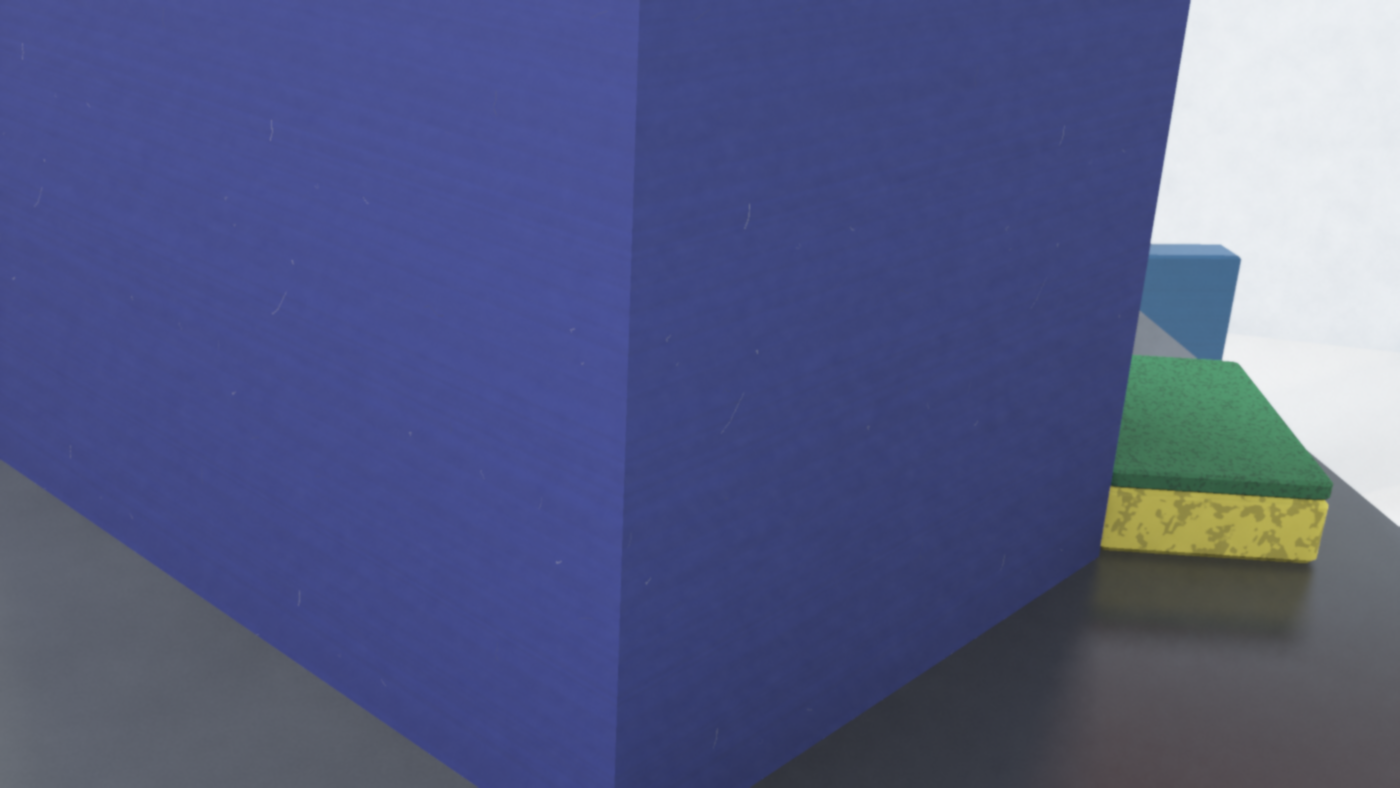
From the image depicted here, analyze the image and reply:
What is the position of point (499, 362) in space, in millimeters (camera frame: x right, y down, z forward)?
(-38, -6, 287)

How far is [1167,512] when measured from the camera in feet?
1.443

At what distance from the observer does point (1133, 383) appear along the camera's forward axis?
0.501 meters

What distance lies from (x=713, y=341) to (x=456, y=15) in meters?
0.074

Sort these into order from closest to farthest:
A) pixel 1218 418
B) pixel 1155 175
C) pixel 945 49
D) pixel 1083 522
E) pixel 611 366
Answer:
pixel 611 366, pixel 945 49, pixel 1155 175, pixel 1083 522, pixel 1218 418

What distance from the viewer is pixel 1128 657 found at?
1.287 feet

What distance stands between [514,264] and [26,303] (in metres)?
0.216

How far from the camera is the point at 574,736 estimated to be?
301 millimetres

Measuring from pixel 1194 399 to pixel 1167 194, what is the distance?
108.54 inches

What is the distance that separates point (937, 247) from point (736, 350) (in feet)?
0.216

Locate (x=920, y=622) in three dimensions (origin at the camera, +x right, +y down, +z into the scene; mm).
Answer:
(54, 56, 372)

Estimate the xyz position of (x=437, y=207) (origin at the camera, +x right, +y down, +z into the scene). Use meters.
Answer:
(-0.050, -0.035, 0.288)

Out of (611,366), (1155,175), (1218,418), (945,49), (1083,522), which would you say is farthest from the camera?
(1218,418)

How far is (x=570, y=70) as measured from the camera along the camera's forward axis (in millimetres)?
254

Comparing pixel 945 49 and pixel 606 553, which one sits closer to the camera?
pixel 606 553

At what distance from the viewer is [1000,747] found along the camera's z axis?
1.157 feet

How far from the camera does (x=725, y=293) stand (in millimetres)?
277

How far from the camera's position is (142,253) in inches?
14.66

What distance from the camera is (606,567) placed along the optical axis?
0.921 ft

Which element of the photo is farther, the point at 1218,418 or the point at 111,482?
the point at 1218,418

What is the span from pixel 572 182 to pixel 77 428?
0.749 ft

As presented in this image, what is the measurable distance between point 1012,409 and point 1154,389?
141 millimetres

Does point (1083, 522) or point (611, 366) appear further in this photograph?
point (1083, 522)
